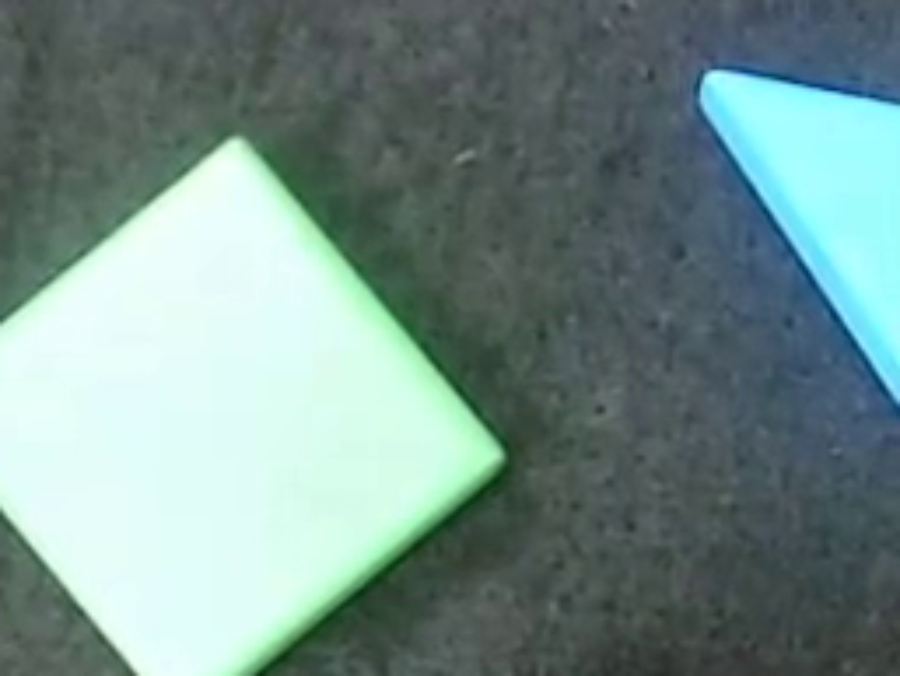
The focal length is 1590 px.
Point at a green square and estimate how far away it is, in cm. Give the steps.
Pixel: (211, 422)
Edges: (75, 264), (348, 593)
Size in pixels = sqrt((348 - 75)^2 + (593 - 264)^2) = 428 px
Physical size ≈ 3.5 cm
Depth = focal length * physical size / size in pixels = 1590 * 3.5 / 428 = 13.0 cm
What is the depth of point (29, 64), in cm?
14.2
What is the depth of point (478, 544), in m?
0.14
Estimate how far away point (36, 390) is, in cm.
13.1
